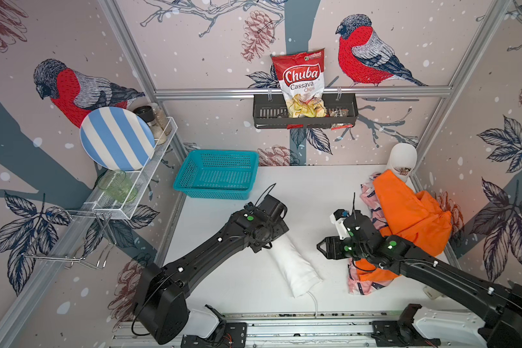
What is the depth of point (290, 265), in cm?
83.7
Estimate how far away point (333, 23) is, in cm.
80.1
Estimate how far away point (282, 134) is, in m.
1.16
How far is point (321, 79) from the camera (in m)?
0.84
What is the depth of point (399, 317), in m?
0.69
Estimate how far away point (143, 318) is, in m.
0.43
